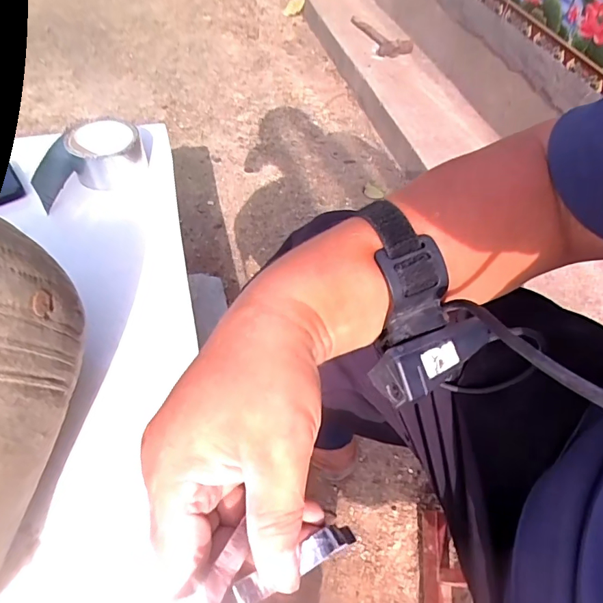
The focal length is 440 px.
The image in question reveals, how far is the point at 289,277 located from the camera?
0.704 ft

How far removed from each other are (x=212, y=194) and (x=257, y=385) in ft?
3.26

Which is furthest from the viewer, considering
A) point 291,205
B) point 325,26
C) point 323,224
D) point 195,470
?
point 325,26

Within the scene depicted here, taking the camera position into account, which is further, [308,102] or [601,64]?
[308,102]

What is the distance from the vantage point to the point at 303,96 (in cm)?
144.1

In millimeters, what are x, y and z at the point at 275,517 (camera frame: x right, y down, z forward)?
(-11, 91, 183)

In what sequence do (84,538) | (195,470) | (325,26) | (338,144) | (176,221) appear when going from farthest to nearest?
(325,26) > (338,144) > (176,221) > (84,538) > (195,470)

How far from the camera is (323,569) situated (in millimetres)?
652

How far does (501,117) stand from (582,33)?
0.985ft

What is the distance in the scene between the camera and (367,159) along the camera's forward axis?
4.076 ft

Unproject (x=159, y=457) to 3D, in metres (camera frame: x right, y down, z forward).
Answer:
(-0.057, 0.063, 0.176)

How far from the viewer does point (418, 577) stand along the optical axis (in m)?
0.64

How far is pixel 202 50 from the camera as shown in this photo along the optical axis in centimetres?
158.6

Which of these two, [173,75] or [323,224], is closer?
[323,224]

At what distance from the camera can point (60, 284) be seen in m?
0.30

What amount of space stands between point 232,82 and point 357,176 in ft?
2.08

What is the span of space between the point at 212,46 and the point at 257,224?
3.228ft

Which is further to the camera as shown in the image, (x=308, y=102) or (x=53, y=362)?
(x=308, y=102)

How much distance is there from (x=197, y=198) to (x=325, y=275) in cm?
95.0

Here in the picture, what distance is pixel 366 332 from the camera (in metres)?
0.25

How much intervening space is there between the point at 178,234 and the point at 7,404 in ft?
1.02

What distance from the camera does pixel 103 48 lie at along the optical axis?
5.151ft

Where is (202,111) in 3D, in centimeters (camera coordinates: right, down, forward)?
(-30.8, -58.9, 134.8)
